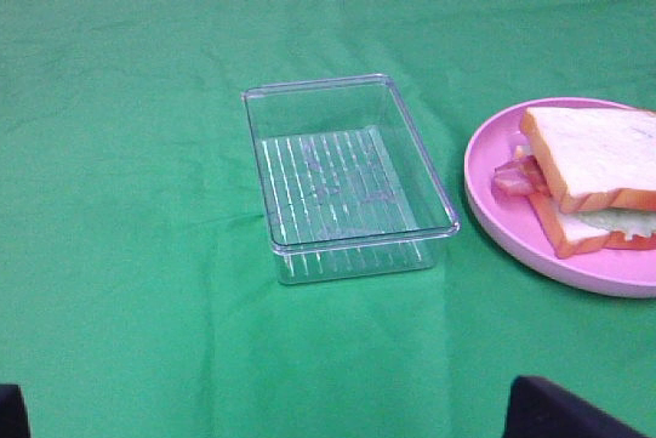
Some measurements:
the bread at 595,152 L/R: Right
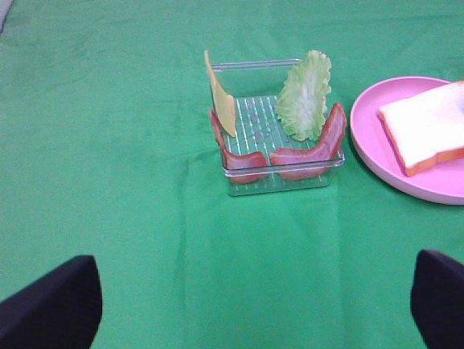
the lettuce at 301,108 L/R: Right
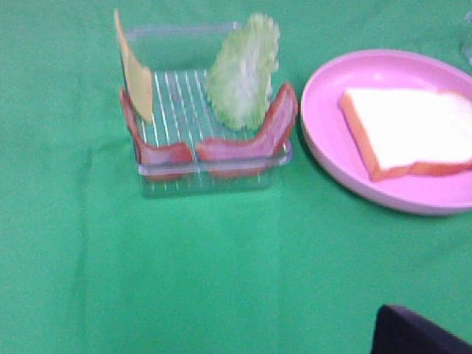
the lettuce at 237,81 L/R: Right
